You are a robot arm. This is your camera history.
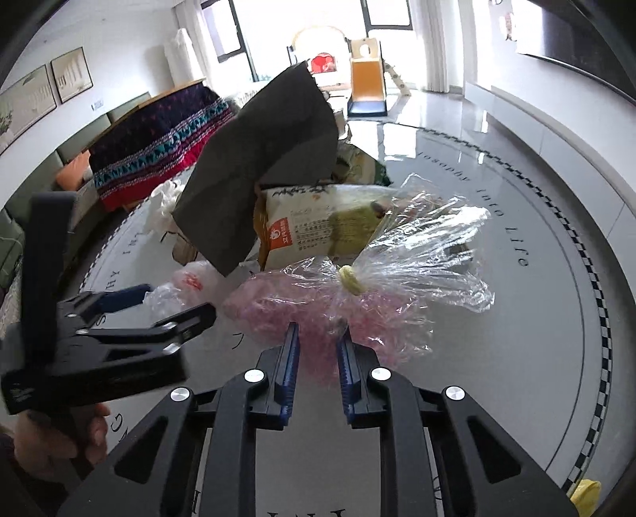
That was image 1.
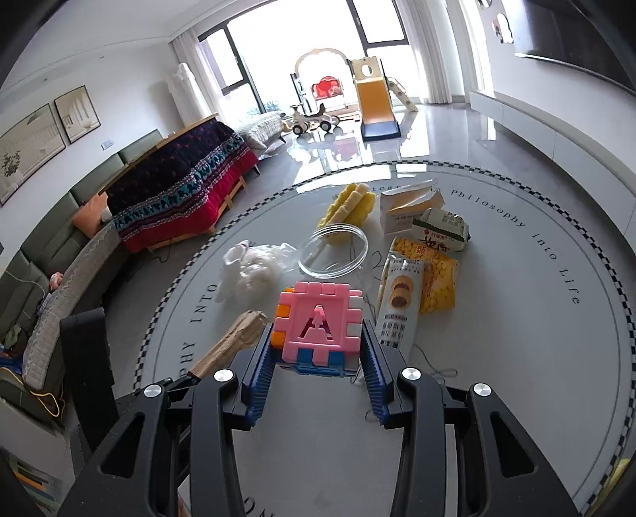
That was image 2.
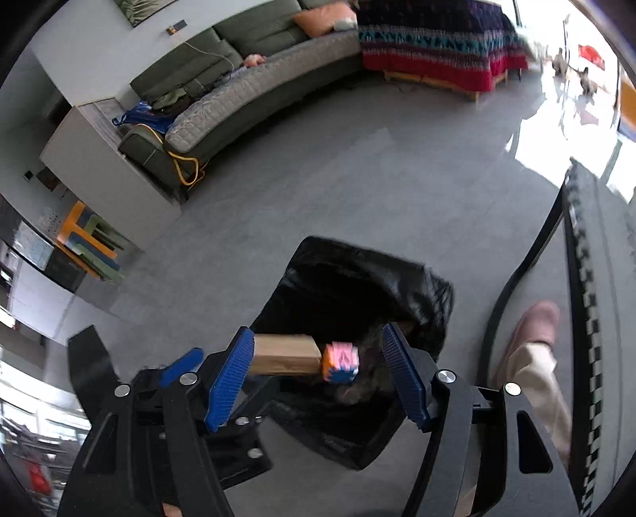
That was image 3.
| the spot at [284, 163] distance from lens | 42.7 inches. |
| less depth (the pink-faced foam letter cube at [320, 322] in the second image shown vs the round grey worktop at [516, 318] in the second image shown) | The pink-faced foam letter cube. |
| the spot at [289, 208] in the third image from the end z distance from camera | 6.2 inches. |
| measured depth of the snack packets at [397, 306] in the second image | 8.4 inches. |
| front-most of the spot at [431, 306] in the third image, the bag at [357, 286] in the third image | The spot at [431, 306] in the third image. |
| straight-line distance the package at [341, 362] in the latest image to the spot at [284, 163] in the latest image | 40.2 inches. |
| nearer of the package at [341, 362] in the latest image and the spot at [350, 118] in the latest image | The package at [341, 362] in the latest image. |
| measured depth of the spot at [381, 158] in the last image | 34.6 inches. |
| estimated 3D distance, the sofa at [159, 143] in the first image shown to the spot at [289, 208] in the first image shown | 52.6 inches. |
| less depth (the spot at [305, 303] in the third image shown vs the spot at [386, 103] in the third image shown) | The spot at [305, 303] in the third image shown. |
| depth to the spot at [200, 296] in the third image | 33.4 inches. |
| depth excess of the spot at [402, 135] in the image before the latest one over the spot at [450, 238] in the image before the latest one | 63.3 inches. |
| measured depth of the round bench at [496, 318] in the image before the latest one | 8.1 inches. |
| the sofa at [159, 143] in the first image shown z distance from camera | 38.9 inches. |
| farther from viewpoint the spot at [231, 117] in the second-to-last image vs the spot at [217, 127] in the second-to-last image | The spot at [231, 117] in the second-to-last image. |
